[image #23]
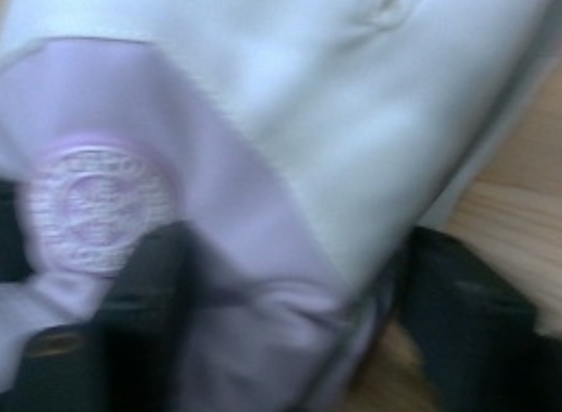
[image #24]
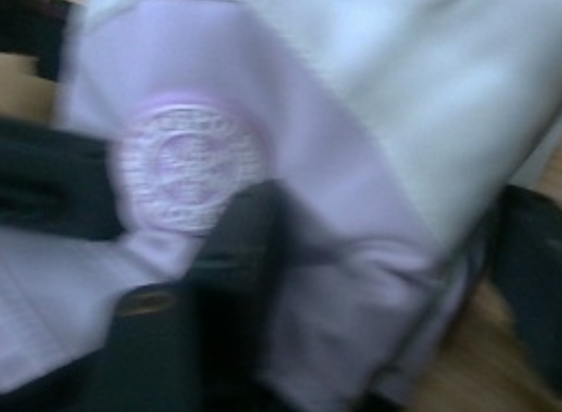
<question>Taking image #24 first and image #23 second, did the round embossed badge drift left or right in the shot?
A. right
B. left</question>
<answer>B.</answer>
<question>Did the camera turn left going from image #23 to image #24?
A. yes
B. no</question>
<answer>A.</answer>
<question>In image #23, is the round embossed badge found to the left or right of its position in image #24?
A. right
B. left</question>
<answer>B.</answer>
